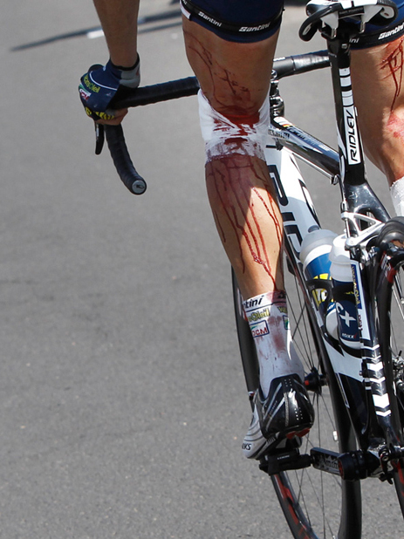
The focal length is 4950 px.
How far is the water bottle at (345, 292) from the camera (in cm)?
742.2
